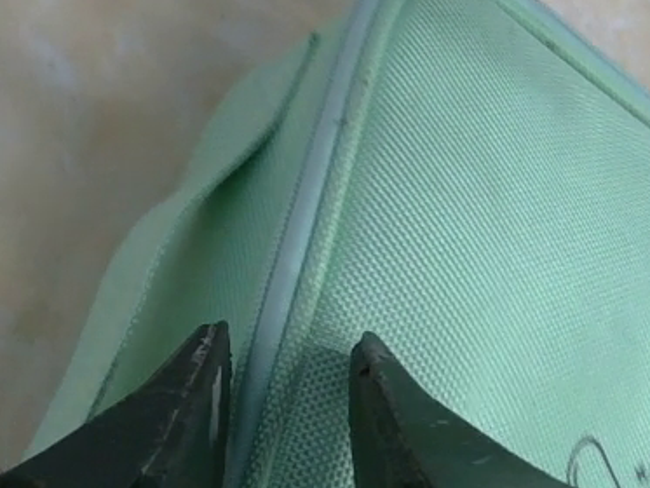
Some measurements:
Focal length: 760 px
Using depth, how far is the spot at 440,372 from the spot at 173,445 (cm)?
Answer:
8.7
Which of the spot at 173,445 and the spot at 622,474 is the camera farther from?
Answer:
spot at 622,474
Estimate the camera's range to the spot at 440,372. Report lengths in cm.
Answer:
16.2
